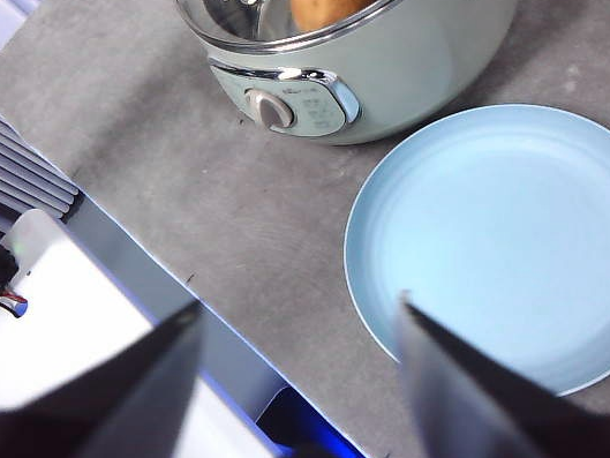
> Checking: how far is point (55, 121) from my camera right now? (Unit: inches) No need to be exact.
24 inches
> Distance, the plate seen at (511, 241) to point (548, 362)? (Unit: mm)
79 millimetres
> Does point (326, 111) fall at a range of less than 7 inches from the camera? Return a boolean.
false
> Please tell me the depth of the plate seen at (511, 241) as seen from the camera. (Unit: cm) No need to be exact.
35 centimetres
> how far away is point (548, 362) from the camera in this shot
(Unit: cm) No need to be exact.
31 centimetres
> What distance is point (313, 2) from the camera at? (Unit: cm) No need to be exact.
38 centimetres
